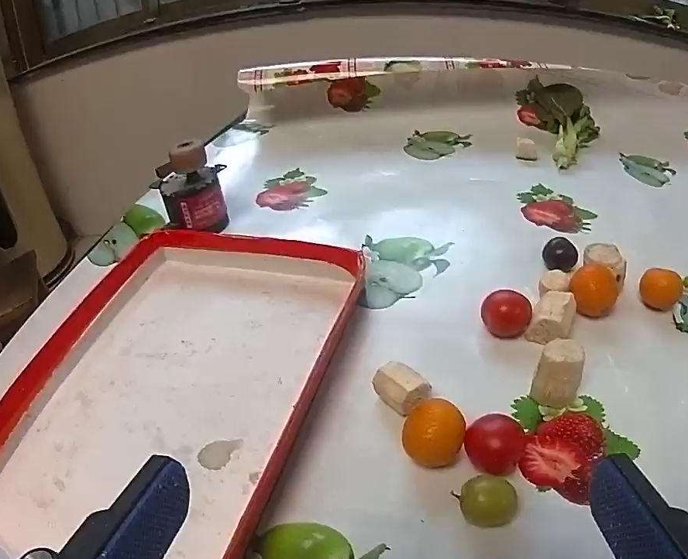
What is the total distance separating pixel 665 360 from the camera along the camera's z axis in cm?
26.9

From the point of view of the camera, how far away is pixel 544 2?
106.3 centimetres

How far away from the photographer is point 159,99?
1.55 meters

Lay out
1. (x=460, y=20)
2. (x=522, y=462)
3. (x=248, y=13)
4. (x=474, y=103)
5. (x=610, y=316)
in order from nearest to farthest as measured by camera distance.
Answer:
(x=522, y=462)
(x=610, y=316)
(x=474, y=103)
(x=460, y=20)
(x=248, y=13)

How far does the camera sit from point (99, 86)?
1559mm

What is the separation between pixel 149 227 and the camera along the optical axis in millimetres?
458

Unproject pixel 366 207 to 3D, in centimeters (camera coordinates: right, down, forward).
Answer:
(2.1, -7.0, 45.5)

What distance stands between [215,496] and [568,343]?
0.22 meters

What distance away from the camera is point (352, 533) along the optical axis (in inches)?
8.39

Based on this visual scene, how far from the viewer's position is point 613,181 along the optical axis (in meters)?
0.47

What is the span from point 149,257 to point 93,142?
1.67m

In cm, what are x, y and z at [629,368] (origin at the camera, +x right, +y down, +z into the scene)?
(18.6, 5.6, 26.9)

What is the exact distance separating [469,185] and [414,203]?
7.0 cm

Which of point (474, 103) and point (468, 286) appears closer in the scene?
point (468, 286)

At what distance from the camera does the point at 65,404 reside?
0.965 ft

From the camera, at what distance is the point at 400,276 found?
368 millimetres

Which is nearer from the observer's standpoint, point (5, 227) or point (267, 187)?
point (267, 187)

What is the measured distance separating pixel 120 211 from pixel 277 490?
1.98 m

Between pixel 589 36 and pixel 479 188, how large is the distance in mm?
1019

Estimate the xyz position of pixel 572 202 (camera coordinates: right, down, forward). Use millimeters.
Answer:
(226, -81, 433)

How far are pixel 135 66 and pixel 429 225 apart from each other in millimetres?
1539

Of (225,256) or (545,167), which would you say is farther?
(545,167)

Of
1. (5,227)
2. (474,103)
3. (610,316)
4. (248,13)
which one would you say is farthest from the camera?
(5,227)
